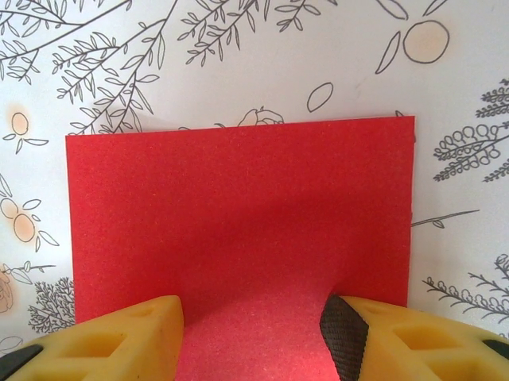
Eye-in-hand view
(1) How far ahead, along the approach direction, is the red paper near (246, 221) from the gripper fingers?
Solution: 0.7 cm
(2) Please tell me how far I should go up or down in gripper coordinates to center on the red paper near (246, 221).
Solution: 2.6 cm up
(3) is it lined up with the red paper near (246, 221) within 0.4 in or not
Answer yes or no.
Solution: no
